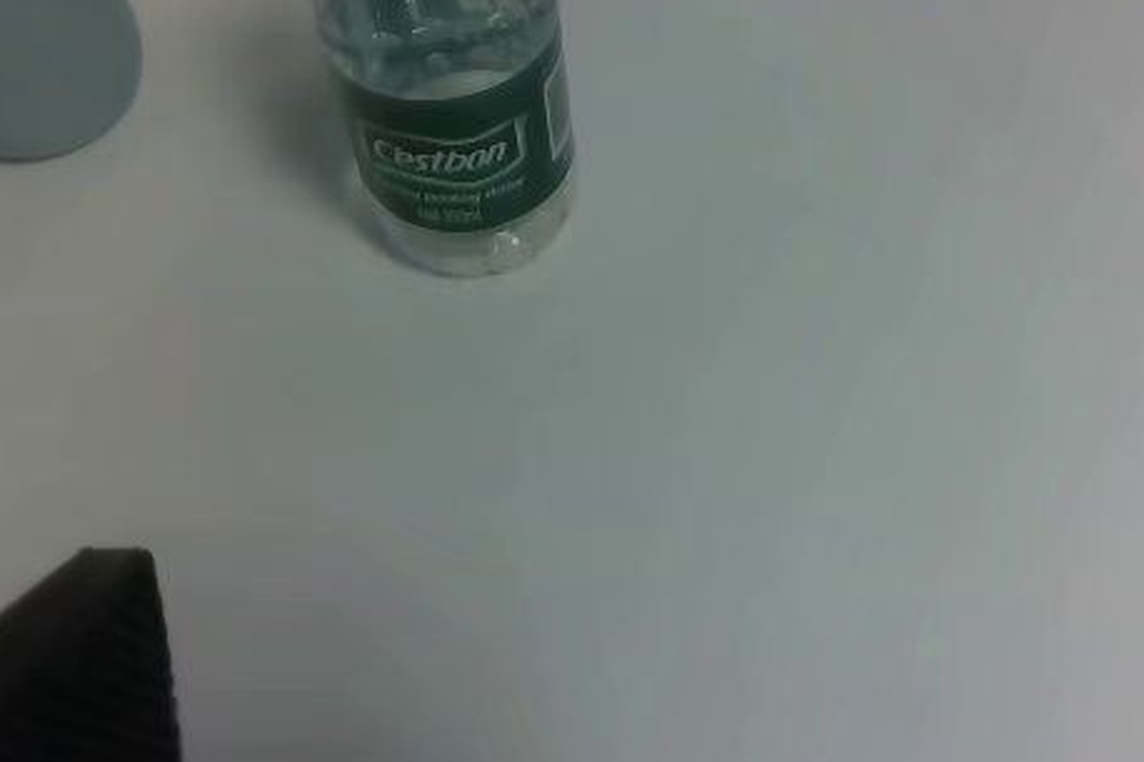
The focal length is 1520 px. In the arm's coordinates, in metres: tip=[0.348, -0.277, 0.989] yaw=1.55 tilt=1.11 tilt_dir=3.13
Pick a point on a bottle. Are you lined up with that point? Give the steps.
Bottle: pixel (443, 46)
Going straight down, the gripper lands: below the image
Offset right in the image: about -0.042 m
Offset up in the image: about 0.219 m
Image right, in the arm's axes = (cos(yaw), sin(yaw)) = (cos(1.55), sin(1.55)) = (0.021, 1.000)
Image up, in the arm's axes = (-sin(yaw), cos(yaw)) = (-1.000, 0.021)
Move = offset right * image right + offset up * image up = -0.042 * (0.021, 1.000) + 0.219 * (-1.000, 0.021) = (-0.220, -0.037) m
New position = tip + move = (0.348, -0.277) + (-0.220, -0.037) = (0.128, -0.314) m
Distance to move = sqrt((-0.220)^2 + (-0.037)^2) = 0.223 m
Lined up (within 0.02 m)? 0.223 >= 0.02, so no
